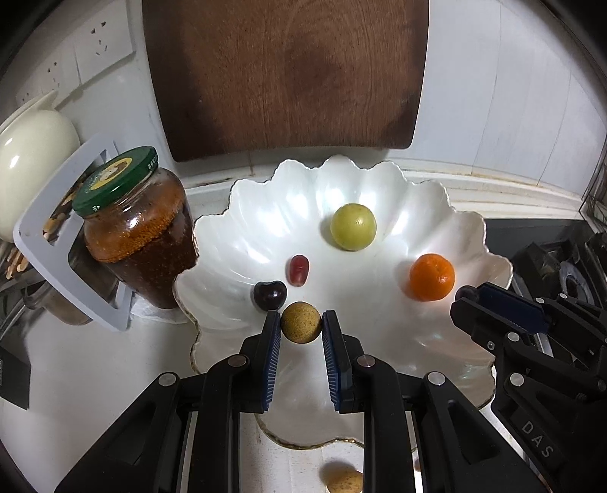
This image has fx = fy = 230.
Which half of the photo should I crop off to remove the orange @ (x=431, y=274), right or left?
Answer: Right.
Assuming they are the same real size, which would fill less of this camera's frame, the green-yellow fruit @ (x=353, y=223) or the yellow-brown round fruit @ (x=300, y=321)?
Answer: The green-yellow fruit.
